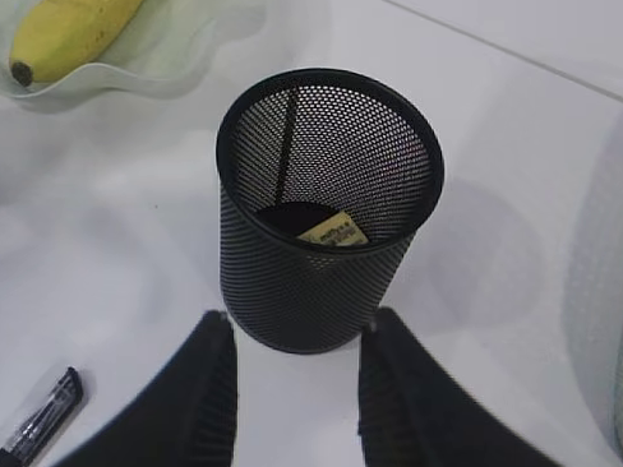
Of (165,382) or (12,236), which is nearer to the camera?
(165,382)

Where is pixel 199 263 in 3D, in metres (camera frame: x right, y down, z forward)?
(-0.055, 0.015, 0.309)

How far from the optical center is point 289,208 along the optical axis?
321 millimetres

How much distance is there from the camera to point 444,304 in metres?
0.314

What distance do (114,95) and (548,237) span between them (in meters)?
0.256

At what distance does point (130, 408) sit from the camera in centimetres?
8.5

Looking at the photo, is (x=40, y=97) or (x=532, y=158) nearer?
(x=40, y=97)

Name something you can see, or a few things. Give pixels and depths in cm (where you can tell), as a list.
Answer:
- black mesh pen holder (326, 208)
- pale yellow eraser (335, 232): 30.7 cm

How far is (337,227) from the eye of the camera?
310mm

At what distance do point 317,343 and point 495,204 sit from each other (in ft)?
0.451

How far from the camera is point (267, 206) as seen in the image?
0.316 meters

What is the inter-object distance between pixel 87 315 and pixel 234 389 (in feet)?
0.656

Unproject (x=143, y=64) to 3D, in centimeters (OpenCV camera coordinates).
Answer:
(-10.0, -10.1, 36.9)

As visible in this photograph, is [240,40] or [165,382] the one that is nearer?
[165,382]

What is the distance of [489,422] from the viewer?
0.081m

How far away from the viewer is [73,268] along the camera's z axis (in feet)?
0.985

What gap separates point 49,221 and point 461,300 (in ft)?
0.686

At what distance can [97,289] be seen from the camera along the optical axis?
0.973 ft
